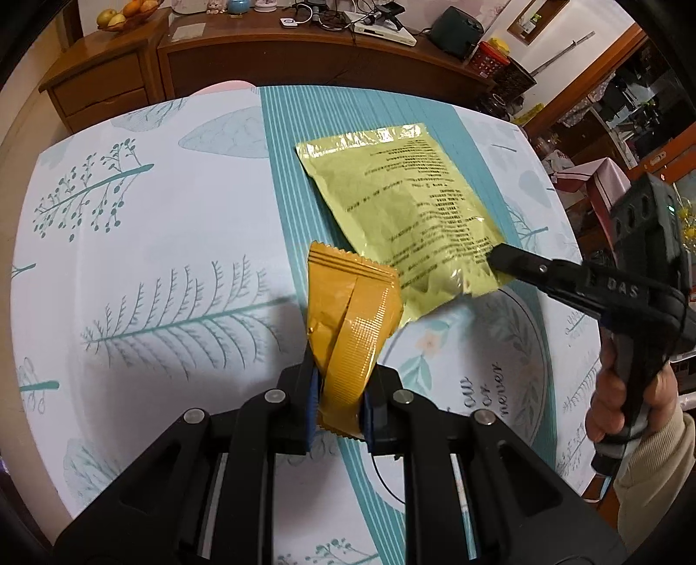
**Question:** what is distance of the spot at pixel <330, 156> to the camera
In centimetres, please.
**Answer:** 17.8

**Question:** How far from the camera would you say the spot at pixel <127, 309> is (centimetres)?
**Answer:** 11.8

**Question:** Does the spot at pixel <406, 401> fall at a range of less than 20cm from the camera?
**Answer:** yes

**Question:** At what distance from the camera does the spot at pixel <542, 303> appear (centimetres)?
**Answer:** 21.6

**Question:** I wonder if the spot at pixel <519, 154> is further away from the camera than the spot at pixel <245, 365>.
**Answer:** yes

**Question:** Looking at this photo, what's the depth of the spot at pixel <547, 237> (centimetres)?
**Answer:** 25.2

